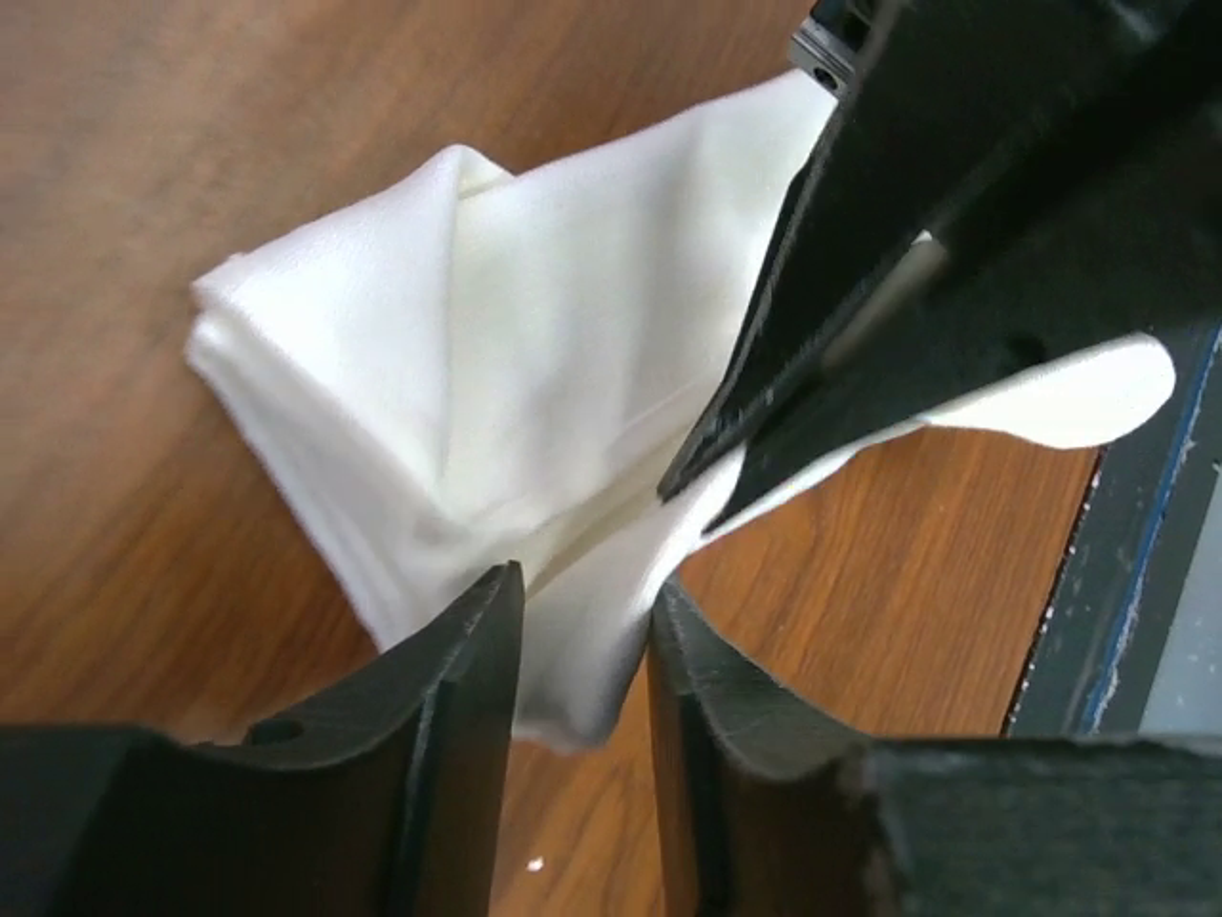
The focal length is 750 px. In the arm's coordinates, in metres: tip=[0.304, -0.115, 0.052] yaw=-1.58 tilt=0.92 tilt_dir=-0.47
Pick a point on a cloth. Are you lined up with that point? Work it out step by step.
Cloth: pixel (468, 363)
Going straight down, the gripper lands at: (518, 562)
Error right in the picture ≈ -0.010 m
Error up in the picture ≈ 0.047 m
Picture right, in the arm's axes = (cos(yaw), sin(yaw)) = (cos(-1.58), sin(-1.58)) = (-0.009, -1.000)
Picture up, in the arm's axes = (-sin(yaw), cos(yaw)) = (1.000, -0.009)
Move = error right × picture right + error up × picture up = -0.010 × (-0.009, -1.000) + 0.047 × (1.000, -0.009) = (0.047, 0.010) m
Goal = tip + move = (0.304, -0.115) + (0.047, 0.010) = (0.351, -0.105) m
Distance to move = √(0.047² + 0.010²) = 0.048 m
Lined up (within 0.02 m)? 0.048 ≥ 0.02, so no
